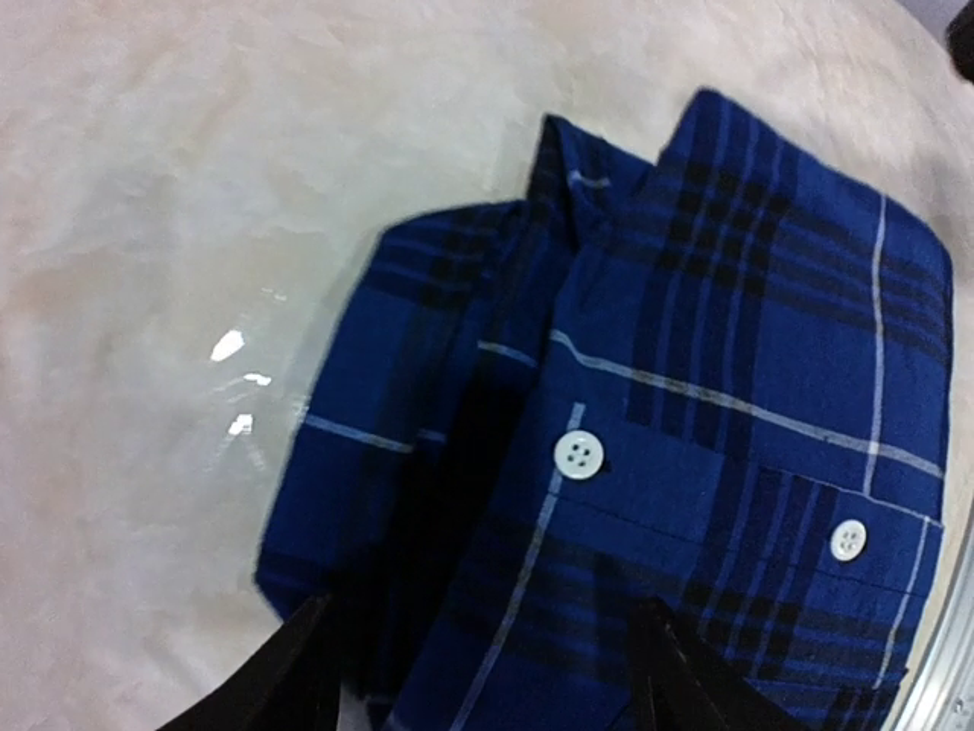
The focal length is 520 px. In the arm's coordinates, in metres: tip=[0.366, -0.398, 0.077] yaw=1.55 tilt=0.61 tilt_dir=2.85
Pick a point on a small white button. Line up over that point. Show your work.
Small white button: at (580, 456)
Going straight down, the gripper lands at: (460, 579)
Gap right in the picture: about 0.031 m
Gap up in the picture: about 0.033 m
Picture right, in the arm's axes = (cos(yaw), sin(yaw)) = (cos(1.55), sin(1.55)) = (0.021, 1.000)
Picture up, in the arm's axes = (-sin(yaw), cos(yaw)) = (-1.000, 0.021)
Move = gap right * picture right + gap up * picture up = 0.031 * (0.021, 1.000) + 0.033 * (-1.000, 0.021) = (-0.032, 0.032) m
Goal = tip + move = (0.366, -0.398) + (-0.032, 0.032) = (0.334, -0.366) m
Length of the move = sqrt((-0.032)^2 + 0.032^2) = 0.045 m
Lined up already (within 0.02 m)? 0.045 >= 0.02, so no
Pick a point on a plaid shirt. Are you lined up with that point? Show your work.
Plaid shirt: at (728, 311)
Going straight down, the gripper lands at: (460, 579)
Gap right in the picture: about 0.078 m
Gap up in the picture: about 0.074 m
Picture right, in the arm's axes = (cos(yaw), sin(yaw)) = (cos(1.55), sin(1.55)) = (0.021, 1.000)
Picture up, in the arm's axes = (-sin(yaw), cos(yaw)) = (-1.000, 0.021)
Move = gap right * picture right + gap up * picture up = 0.078 * (0.021, 1.000) + 0.074 * (-1.000, 0.021) = (-0.072, 0.080) m
Goal = tip + move = (0.366, -0.398) + (-0.072, 0.080) = (0.294, -0.318) m
Length of the move = sqrt((-0.072)^2 + 0.080^2) = 0.108 m
Lined up (within 0.02 m)? 0.108 >= 0.02, so no
